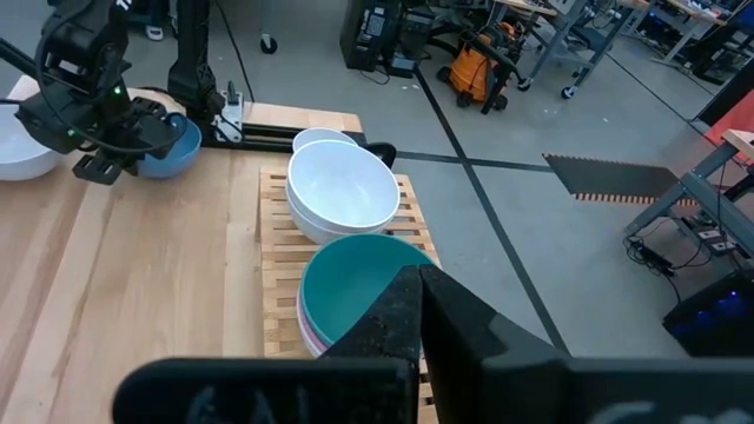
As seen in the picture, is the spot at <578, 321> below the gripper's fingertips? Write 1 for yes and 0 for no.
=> 1.
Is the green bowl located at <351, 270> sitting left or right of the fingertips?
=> Left.
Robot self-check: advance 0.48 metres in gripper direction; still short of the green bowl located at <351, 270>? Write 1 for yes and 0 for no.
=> 0
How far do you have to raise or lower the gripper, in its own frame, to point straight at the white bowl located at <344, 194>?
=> 0.106 metres down.
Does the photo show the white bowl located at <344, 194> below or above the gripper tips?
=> Above.
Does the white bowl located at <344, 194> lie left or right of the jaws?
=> Left.
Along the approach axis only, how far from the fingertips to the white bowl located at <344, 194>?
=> 0.420 metres.
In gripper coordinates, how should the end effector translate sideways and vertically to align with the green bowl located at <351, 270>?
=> 0.040 metres left; 0.148 metres down.
